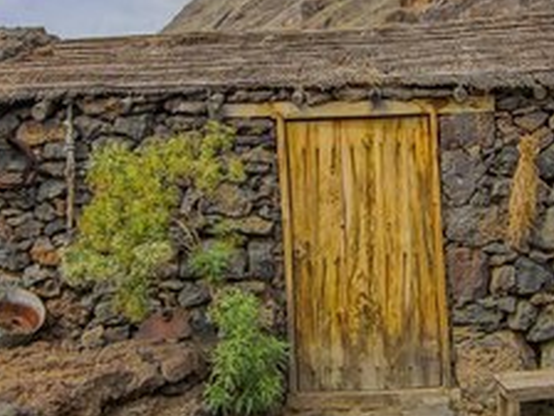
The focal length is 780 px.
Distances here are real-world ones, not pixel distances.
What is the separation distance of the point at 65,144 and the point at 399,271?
11.0ft

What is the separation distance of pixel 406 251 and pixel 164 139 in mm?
2532

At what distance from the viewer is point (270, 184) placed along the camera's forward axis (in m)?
7.29

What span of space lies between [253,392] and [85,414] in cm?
145

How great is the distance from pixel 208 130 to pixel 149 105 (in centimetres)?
64

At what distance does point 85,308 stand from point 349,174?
274 cm

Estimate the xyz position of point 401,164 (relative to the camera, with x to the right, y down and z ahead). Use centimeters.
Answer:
(121, -42, 743)

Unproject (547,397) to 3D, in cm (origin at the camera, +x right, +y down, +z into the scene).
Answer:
(243, 169, 691)

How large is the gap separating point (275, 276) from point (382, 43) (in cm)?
295

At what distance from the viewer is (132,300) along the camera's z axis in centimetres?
662

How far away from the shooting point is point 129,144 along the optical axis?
7237 millimetres

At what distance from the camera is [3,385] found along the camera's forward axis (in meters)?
5.69

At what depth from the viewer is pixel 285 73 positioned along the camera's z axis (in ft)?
24.7

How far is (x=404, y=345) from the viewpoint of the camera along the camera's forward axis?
7.45m

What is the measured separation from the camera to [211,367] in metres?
6.60

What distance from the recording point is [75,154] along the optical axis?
7.23m

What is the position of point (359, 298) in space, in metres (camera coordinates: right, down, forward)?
(0.80, 0.86, 7.45)

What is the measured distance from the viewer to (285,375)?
24.1 ft
